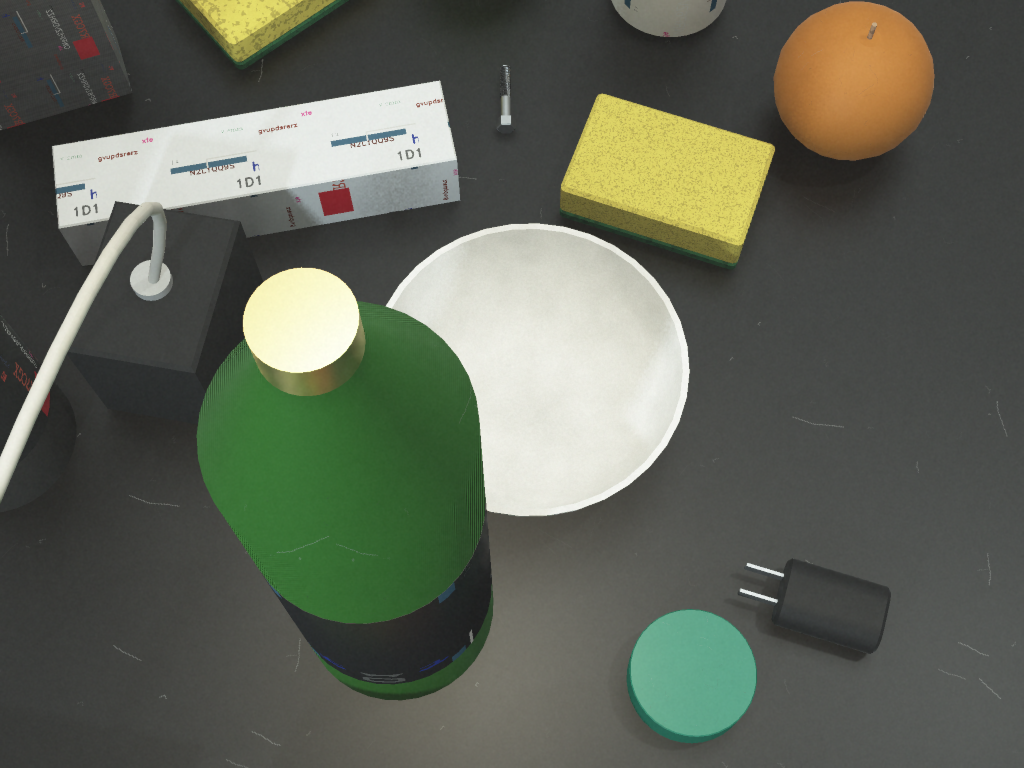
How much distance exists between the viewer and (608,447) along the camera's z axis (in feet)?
2.166

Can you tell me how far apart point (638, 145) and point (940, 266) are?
0.551 feet

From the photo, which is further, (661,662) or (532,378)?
(532,378)

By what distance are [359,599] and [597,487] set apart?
0.207 metres

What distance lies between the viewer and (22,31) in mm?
683

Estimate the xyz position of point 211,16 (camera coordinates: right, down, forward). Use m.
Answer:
(-0.162, -0.198, 0.741)

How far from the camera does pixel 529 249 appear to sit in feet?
2.208

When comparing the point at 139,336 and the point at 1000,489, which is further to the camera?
the point at 1000,489

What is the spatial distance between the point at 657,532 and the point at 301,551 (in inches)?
11.05

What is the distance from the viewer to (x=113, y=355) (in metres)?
0.612

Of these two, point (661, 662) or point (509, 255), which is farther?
point (509, 255)

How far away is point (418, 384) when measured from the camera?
39.8 cm

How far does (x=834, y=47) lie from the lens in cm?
67.6

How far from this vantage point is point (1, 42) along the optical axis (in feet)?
2.246

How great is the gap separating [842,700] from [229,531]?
11.66 inches

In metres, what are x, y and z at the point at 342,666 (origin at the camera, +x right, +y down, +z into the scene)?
(-0.070, 0.117, 0.571)

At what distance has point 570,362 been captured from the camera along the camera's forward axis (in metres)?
0.685
